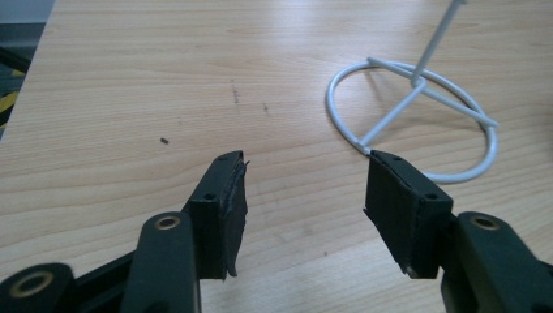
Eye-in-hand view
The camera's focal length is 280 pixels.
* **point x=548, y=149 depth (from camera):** 22.6 centimetres
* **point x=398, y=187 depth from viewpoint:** 8.2 centimetres
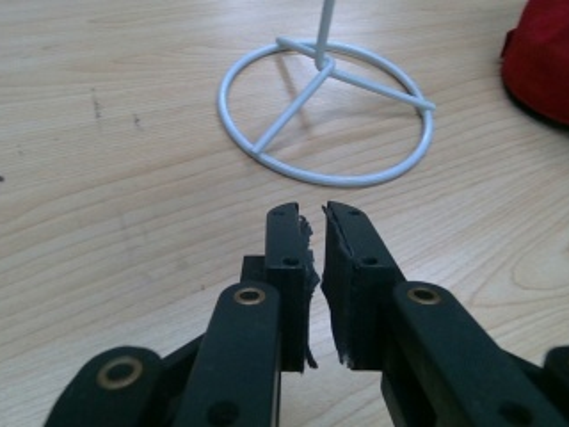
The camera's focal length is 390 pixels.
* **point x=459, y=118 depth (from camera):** 26.0 centimetres
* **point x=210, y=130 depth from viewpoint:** 22.9 centimetres
